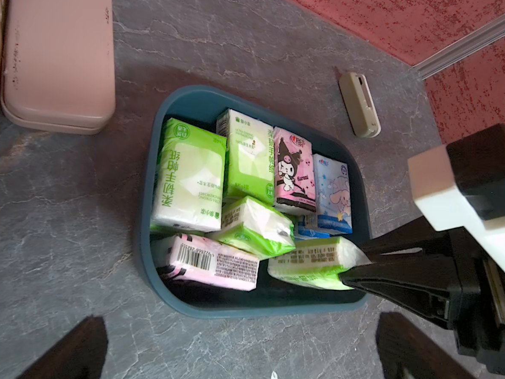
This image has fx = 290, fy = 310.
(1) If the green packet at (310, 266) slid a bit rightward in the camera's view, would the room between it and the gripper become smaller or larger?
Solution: larger
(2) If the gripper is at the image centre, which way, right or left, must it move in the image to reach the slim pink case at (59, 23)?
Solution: left
